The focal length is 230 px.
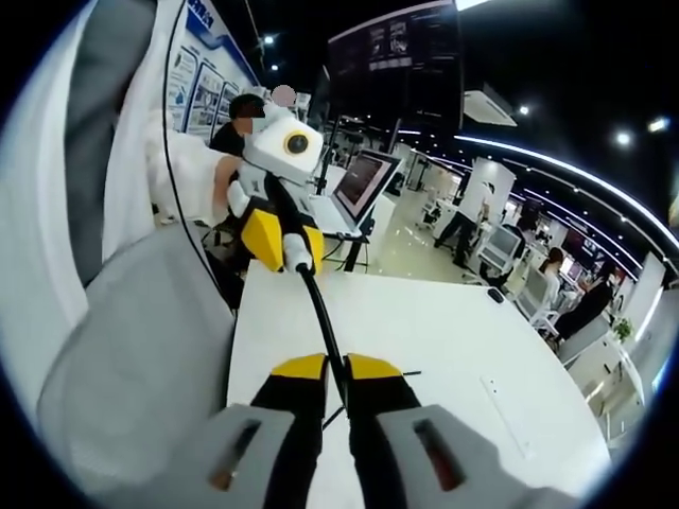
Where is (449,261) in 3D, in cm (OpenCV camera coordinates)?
(179.5, 10.1, 334.8)

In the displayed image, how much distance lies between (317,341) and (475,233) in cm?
359.0

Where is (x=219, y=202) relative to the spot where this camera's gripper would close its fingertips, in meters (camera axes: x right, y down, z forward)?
(-0.153, -0.128, 0.118)

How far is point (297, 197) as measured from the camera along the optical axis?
0.220 metres

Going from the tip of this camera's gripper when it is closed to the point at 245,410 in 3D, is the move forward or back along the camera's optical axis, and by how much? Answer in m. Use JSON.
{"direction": "back", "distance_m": 0.072}

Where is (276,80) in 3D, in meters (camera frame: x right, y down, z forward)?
(-1.287, -3.576, 3.387)

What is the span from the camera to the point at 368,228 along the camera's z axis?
30.56 inches

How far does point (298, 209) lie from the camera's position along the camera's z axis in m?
0.200

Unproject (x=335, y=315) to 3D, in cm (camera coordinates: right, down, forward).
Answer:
(-0.9, 14.6, 52.9)

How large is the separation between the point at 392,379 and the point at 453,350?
1.814 ft

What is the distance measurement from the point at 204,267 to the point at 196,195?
0.146 metres

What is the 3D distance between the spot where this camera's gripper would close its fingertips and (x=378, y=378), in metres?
0.045

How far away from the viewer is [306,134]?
20.1 centimetres

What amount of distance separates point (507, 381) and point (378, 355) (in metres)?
0.417

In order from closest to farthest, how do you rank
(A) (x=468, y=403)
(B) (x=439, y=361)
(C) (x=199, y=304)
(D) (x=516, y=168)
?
(C) (x=199, y=304)
(A) (x=468, y=403)
(B) (x=439, y=361)
(D) (x=516, y=168)

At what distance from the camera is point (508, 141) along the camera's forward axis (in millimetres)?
3117

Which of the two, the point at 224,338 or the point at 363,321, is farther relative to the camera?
the point at 363,321

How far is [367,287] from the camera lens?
0.674 m

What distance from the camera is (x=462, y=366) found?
457 mm

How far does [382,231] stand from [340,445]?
2.070m

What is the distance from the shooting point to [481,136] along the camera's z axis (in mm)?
3723

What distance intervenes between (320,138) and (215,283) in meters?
0.312

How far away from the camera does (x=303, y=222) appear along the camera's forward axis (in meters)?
0.188

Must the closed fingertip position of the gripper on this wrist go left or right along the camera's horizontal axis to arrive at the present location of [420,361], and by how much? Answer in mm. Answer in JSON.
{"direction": "right", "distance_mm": 185}

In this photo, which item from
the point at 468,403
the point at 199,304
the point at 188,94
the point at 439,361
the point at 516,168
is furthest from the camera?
the point at 516,168

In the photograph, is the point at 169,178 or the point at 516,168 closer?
the point at 169,178

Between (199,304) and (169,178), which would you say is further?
(199,304)
